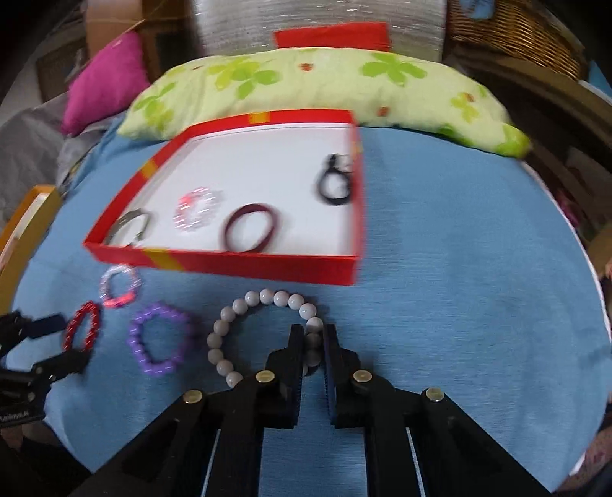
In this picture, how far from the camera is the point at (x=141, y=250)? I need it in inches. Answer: approximately 5.7 inches
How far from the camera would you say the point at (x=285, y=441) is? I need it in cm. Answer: approximately 10.0 centimetres
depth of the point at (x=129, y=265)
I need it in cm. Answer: approximately 16.7 centimetres
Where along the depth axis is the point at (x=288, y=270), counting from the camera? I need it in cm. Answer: approximately 14.4 centimetres
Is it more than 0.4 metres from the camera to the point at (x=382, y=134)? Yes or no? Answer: no
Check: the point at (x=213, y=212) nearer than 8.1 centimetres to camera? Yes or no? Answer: no
